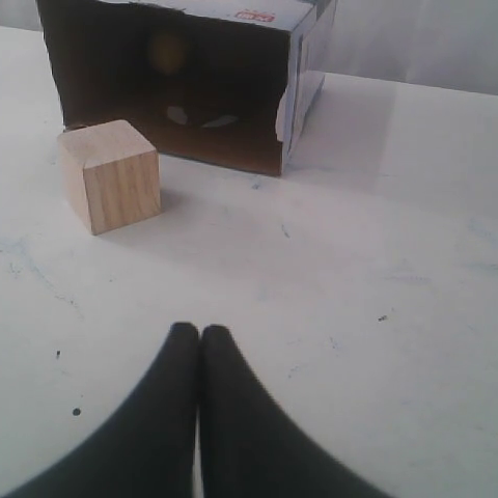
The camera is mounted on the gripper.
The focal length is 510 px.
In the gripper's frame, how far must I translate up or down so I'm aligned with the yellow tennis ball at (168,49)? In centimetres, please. Up: 6.1 centimetres.
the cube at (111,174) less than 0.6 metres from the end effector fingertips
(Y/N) Y.
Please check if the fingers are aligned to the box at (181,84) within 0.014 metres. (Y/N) N.
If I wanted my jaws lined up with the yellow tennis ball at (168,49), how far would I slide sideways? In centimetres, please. Left: 2.2 centimetres.
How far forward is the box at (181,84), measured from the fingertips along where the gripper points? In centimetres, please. 37.3 centimetres.
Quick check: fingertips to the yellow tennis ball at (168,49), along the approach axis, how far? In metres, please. 0.367 metres.
